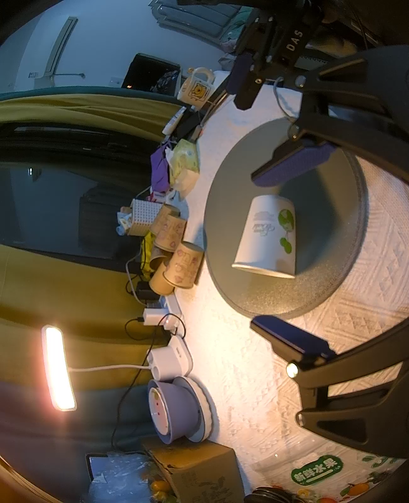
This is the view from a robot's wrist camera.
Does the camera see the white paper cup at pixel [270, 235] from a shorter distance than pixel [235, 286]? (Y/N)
Y
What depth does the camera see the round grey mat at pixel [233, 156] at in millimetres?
338 millimeters
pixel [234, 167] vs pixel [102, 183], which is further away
pixel [102, 183]
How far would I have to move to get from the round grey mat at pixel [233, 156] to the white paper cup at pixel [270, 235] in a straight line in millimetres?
231 millimeters
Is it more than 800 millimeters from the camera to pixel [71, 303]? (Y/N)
N
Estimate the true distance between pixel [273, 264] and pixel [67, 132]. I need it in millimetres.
1363 millimeters
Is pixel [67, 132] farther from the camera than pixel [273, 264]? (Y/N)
Y
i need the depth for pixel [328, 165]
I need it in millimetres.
171 millimeters
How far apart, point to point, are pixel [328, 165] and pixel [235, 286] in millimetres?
224 millimeters
